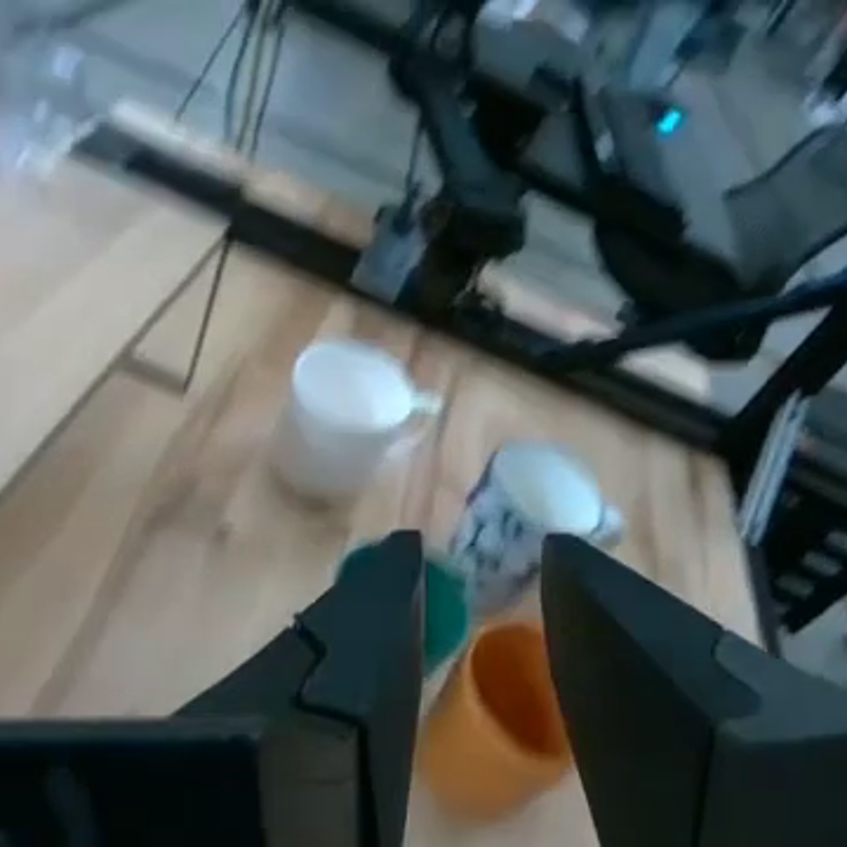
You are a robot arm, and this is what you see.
[INFO] fingertips to the white mug located at (342, 422) along approach axis: 42 centimeters
[INFO] the white mug located at (342, 422) side-to-side offset: Left by 6 centimeters
[INFO] measured fingertip distance to the flowered grey-white mug located at (532, 509): 43 centimeters
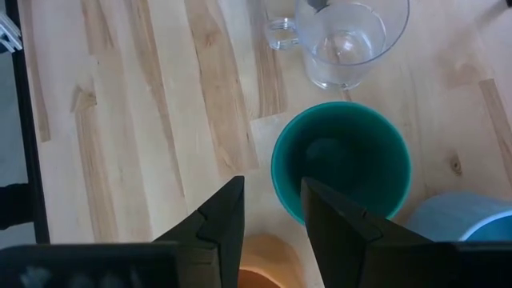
[INFO] fingertips to the dark green cup located at (343, 163) along approach axis: 12 centimeters
[INFO] the dark green cup located at (343, 163) side-to-side offset: Right by 7 centimeters
[INFO] measured fingertip distance to the light blue mug located at (472, 220): 13 centimeters
